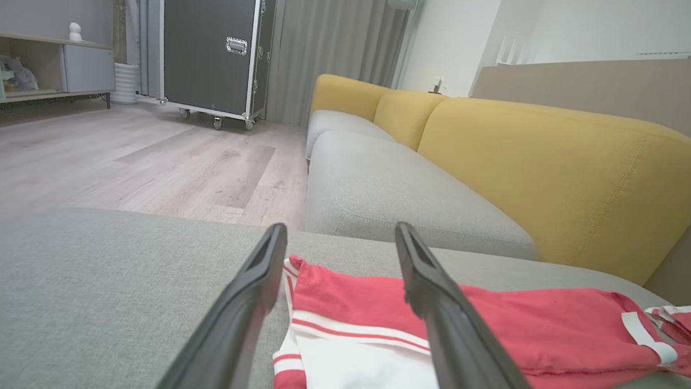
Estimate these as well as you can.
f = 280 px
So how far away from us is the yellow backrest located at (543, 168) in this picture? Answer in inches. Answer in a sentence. Its depth is about 31.2 in.
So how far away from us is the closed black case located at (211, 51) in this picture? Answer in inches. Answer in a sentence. Its depth is about 86.2 in.
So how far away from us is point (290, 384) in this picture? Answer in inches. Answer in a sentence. Its depth is about 6.5 in.
